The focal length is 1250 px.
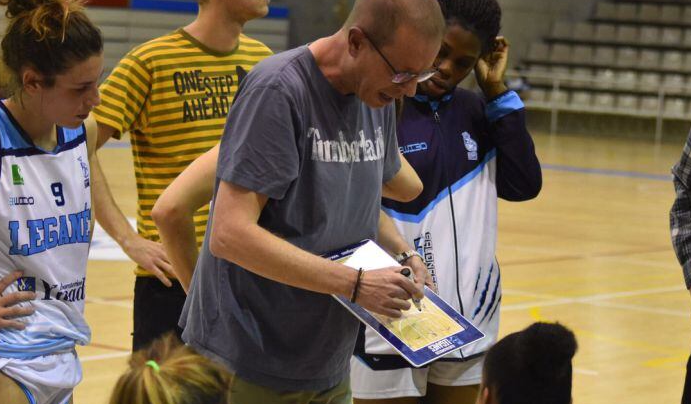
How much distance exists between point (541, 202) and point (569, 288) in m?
4.53

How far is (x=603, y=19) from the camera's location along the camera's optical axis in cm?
2380

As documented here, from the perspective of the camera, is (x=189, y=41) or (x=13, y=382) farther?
(x=189, y=41)

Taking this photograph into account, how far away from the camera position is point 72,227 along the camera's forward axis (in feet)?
8.91

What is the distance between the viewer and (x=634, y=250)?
10105 millimetres

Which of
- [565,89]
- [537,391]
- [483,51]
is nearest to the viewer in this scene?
[537,391]

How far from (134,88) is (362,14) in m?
1.37

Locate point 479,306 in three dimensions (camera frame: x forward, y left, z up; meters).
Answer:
(3.34, -0.36, -0.28)

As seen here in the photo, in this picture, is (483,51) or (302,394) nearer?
(302,394)

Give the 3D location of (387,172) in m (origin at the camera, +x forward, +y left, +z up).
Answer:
(2.84, -0.10, 0.07)

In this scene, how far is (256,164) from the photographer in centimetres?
236

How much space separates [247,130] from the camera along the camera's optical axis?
7.82 feet

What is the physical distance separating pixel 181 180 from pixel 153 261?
592mm

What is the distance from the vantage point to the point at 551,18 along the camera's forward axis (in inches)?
961

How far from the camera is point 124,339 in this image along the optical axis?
643 cm

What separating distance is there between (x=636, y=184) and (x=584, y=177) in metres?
0.71

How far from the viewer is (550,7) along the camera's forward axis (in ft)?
79.8

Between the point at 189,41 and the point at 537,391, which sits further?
the point at 189,41

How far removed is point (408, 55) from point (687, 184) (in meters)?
1.18

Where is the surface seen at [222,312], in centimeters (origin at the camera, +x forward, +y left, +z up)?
(252, 25, -22)

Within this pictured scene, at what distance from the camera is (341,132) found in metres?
2.52

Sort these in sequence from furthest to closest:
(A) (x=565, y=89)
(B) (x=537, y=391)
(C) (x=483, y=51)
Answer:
(A) (x=565, y=89), (C) (x=483, y=51), (B) (x=537, y=391)

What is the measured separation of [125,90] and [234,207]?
1371mm
